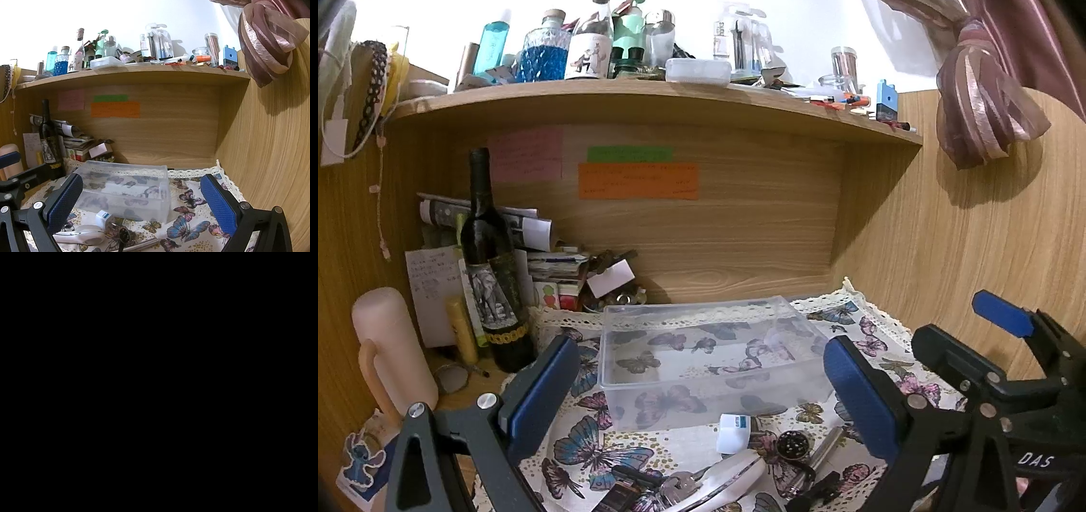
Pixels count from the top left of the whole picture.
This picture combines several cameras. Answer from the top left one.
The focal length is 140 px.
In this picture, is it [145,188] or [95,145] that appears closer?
[145,188]

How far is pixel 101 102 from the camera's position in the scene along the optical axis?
0.526 m

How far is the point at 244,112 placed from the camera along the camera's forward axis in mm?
338

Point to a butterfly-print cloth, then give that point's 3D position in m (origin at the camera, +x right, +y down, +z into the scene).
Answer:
[190,231], at (0.082, 0.219, 0.230)

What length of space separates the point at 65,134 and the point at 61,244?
0.388 meters

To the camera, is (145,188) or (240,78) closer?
(240,78)

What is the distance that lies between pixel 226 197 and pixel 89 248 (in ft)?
0.857

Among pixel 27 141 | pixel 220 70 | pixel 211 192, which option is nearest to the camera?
pixel 211 192

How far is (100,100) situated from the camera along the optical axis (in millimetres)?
525

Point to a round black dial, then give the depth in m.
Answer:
[124, 233], 0.214 m

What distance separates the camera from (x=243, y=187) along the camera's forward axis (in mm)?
301

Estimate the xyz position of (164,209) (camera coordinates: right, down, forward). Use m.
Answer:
(0.023, 0.169, 0.251)

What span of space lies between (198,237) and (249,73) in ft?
1.294

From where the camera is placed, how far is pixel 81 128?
1.784 feet

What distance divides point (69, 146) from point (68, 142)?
0.015m

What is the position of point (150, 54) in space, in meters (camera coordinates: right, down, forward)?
(-0.010, -0.255, 0.455)

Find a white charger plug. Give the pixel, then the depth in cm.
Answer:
(104, 219), 22.0 cm

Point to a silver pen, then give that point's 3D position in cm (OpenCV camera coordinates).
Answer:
(133,249), at (-3.3, 22.1, 17.8)

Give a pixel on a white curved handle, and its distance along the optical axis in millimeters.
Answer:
[79, 235], 165 millimeters

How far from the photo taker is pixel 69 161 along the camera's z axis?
17.14 inches

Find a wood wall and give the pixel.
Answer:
(269, 167)

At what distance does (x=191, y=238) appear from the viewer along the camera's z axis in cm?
19.4

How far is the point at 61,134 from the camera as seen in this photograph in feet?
1.415
